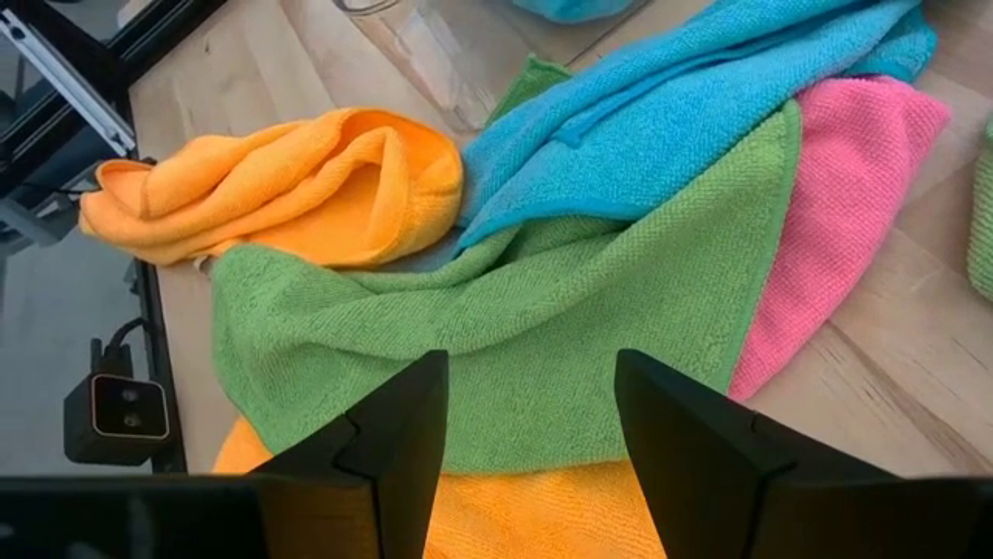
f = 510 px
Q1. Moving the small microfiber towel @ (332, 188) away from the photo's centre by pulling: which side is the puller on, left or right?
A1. left

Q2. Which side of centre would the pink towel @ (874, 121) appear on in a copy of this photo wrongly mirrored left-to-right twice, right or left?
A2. right

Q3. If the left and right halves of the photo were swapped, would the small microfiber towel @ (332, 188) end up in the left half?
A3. no

